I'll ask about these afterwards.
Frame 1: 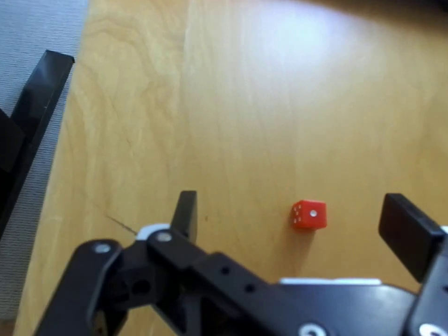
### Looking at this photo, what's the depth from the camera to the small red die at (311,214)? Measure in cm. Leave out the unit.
19.5

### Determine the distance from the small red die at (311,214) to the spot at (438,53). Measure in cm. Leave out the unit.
18.0

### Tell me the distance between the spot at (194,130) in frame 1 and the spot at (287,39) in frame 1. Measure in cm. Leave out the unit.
10.0

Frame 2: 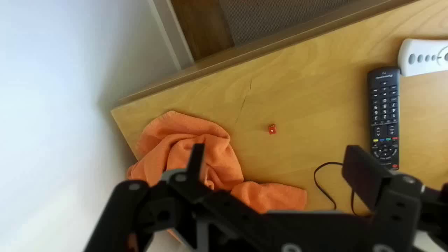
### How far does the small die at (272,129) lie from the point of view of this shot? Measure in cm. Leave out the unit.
54.4

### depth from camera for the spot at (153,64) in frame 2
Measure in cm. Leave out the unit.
91.9

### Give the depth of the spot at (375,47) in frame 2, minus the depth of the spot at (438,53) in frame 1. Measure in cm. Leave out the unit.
18.3

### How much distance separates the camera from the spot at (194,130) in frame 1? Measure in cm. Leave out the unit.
21.5

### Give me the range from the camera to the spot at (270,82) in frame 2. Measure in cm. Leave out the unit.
51.1

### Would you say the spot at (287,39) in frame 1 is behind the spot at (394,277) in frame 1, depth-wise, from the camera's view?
Yes

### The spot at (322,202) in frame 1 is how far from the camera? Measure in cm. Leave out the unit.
21.5

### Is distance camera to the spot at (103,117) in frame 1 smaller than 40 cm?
Yes

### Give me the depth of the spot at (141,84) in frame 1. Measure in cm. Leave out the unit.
21.9

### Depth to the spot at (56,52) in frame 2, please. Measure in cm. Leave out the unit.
53.5

